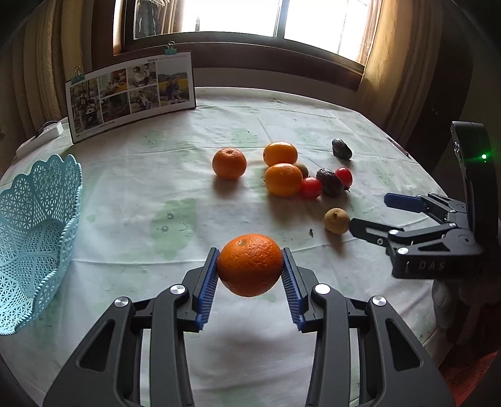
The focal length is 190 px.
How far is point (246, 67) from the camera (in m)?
0.651
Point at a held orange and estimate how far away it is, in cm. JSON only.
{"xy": [250, 265], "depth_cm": 9.8}
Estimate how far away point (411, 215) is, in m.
0.226
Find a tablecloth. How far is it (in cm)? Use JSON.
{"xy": [157, 194], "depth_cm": 19.8}
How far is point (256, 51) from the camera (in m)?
0.607
